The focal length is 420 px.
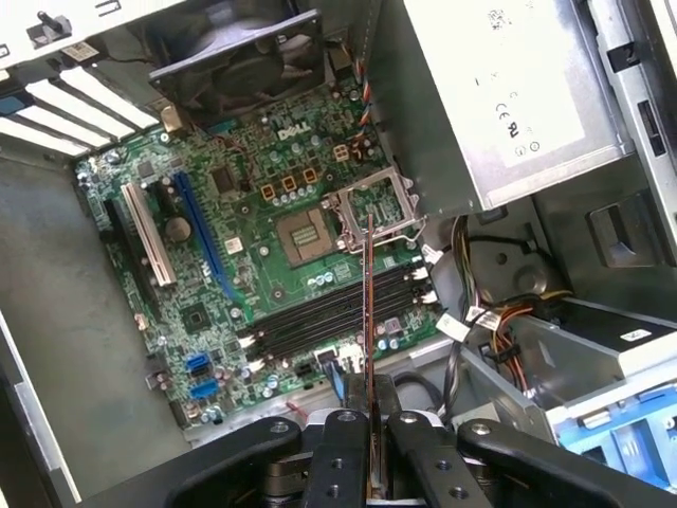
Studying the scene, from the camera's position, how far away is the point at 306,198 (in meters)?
0.345

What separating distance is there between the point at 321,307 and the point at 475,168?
0.598 feet

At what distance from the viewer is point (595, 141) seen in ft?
0.678

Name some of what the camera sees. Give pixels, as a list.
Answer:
- ram (368, 307)

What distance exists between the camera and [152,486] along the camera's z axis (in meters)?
0.081

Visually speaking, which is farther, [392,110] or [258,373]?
[258,373]

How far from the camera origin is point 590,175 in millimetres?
256

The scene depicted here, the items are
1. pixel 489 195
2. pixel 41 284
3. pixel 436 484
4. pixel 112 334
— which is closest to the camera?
pixel 436 484

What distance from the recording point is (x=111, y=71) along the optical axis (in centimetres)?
24.0

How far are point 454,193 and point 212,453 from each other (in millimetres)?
192

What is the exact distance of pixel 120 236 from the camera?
34.1 centimetres

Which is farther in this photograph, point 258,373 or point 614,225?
point 258,373

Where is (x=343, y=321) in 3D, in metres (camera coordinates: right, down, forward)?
(0.003, 0.052, 0.347)

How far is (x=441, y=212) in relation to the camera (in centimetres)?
28.2

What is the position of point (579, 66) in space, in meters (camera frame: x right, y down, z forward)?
(0.119, -0.095, 0.205)

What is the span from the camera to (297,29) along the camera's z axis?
20.7cm

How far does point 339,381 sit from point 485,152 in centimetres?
20.9
